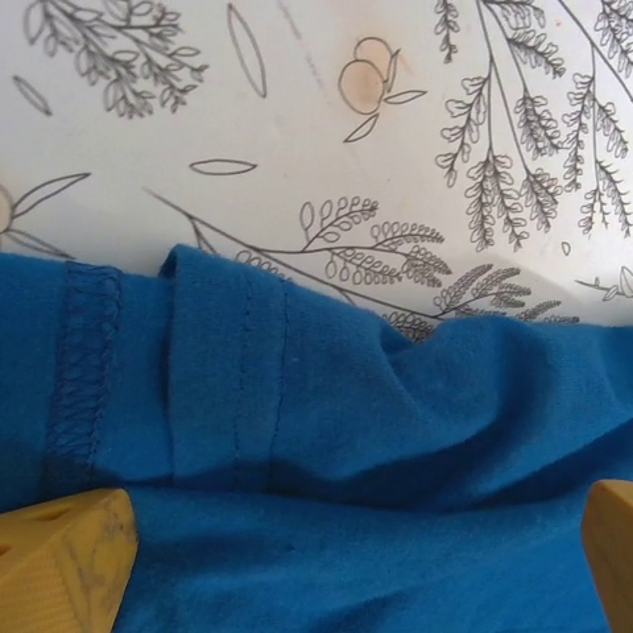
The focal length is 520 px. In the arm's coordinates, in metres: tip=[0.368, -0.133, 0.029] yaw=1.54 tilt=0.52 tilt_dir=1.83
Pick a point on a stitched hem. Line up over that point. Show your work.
Stitched hem: pixel (82, 356)
Spot straight below the gripper: (333, 484)
Offset right in the picture ~ -0.039 m
Offset up in the picture ~ 0.033 m
Picture right, in the arm's axes = (cos(yaw), sin(yaw)) = (cos(1.54), sin(1.54)) = (0.031, 1.000)
Picture up, in the arm's axes = (-sin(yaw), cos(yaw)) = (-1.000, 0.031)
Move = offset right * picture right + offset up * picture up = -0.039 * (0.031, 1.000) + 0.033 * (-1.000, 0.031) = (-0.034, -0.038) m
Goal = tip + move = (0.368, -0.133) + (-0.034, -0.038) = (0.334, -0.171) m
Length of the move = sqrt((-0.034)**2 + (-0.038)**2) = 0.051 m
Already lined up (within 0.02 m)? 0.051 >= 0.02, so no
